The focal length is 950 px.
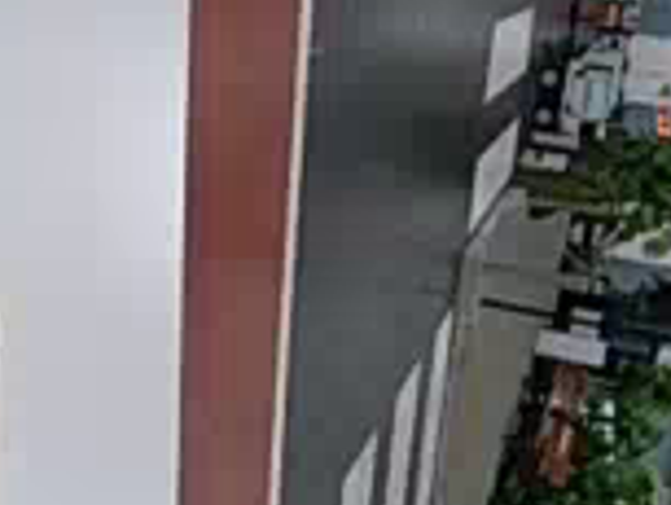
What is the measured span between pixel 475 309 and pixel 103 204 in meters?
6.933

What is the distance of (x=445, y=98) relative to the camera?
5434 millimetres

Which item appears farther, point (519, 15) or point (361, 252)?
point (519, 15)

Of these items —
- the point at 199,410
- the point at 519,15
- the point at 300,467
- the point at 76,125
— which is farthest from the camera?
the point at 519,15

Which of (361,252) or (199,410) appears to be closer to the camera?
(199,410)

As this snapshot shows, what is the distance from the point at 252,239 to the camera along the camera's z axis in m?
3.102

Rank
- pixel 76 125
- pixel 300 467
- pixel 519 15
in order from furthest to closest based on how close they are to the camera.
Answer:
pixel 519 15
pixel 300 467
pixel 76 125

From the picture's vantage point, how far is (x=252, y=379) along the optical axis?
10.939 ft

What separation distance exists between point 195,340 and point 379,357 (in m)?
2.242

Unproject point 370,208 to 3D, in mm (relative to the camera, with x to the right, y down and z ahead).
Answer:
(147, -201, 4337)

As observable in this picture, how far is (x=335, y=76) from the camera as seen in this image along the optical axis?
3.575 meters

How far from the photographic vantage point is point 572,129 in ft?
31.297

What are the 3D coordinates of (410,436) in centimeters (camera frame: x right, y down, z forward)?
(44.9, 115.2, 606.7)

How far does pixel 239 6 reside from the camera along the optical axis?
2.687m

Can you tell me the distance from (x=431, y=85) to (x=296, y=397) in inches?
80.98

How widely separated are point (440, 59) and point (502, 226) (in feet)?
9.981

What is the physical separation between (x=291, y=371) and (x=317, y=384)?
1.100ft

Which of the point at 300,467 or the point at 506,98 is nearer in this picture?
the point at 300,467

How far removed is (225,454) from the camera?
3249mm

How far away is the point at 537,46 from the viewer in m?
8.804

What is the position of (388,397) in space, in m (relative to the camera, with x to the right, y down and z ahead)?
(0.272, 0.790, 5.283)

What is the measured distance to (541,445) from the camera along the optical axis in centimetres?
1226.9

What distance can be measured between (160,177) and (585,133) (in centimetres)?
956.2
